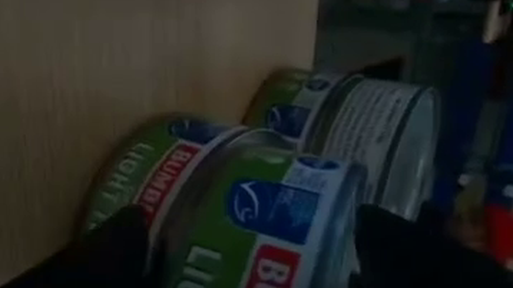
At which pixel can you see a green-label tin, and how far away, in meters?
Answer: (254, 268), 0.10 m
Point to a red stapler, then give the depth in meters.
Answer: I can't see the red stapler here.
